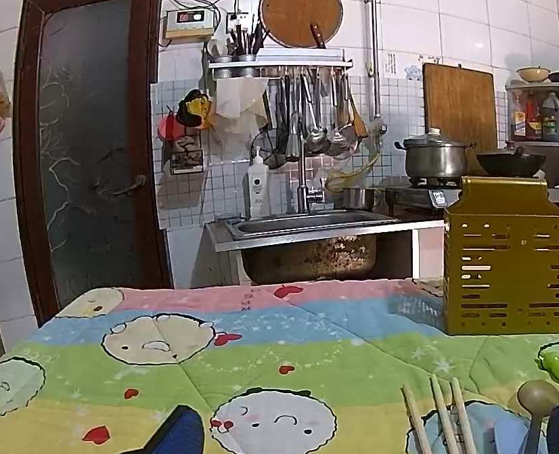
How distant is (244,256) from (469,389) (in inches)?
43.09

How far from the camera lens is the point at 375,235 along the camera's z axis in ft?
4.473

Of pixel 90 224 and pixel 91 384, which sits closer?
pixel 91 384

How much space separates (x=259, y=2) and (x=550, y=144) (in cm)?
157.5

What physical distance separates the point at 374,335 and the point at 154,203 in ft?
4.666

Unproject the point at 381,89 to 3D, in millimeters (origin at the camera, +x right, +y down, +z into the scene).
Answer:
(437, -641, 1814)

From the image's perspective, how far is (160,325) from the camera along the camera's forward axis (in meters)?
0.498

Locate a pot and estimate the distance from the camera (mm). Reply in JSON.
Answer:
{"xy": [433, 155], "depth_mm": 1484}

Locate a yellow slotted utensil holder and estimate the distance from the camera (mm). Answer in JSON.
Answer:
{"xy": [513, 266], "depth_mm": 376}

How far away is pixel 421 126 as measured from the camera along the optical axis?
187.4 cm

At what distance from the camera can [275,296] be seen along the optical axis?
0.569 metres

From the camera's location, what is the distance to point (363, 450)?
9.32 inches

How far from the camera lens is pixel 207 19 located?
1.587 m

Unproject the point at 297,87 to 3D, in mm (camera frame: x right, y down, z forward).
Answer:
(53, -575, 1664)

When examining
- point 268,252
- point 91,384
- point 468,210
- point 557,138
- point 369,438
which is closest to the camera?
point 369,438

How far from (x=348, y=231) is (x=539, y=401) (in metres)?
0.988

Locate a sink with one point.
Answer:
[304, 227]

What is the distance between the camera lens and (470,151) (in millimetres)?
1894

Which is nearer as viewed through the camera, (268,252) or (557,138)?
(268,252)

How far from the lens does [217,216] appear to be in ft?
5.674

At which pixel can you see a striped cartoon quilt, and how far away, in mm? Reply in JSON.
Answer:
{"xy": [169, 375], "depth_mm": 368}

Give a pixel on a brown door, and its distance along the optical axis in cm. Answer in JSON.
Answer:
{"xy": [88, 146], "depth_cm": 161.1}
